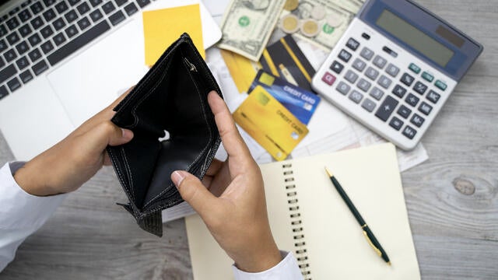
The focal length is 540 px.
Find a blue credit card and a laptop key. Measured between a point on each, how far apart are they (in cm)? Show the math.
Blue credit card: at (288, 95), depth ≈ 68.0 cm
Laptop key: at (78, 43), depth ≈ 67.1 cm
Difference in the image plane ≈ 26.8 cm
Depth difference = 68.0 - 67.1 = 0.9 cm
Total distance = √(difference in the image plane² + depth difference²) = √(26.8² + 0.9²) = 26.8 cm
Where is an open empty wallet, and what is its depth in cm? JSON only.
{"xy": [159, 120], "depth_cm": 59.2}
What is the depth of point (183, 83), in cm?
56.0
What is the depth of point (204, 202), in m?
0.55
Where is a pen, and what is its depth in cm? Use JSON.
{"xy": [359, 220], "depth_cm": 65.0}
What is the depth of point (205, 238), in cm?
66.2
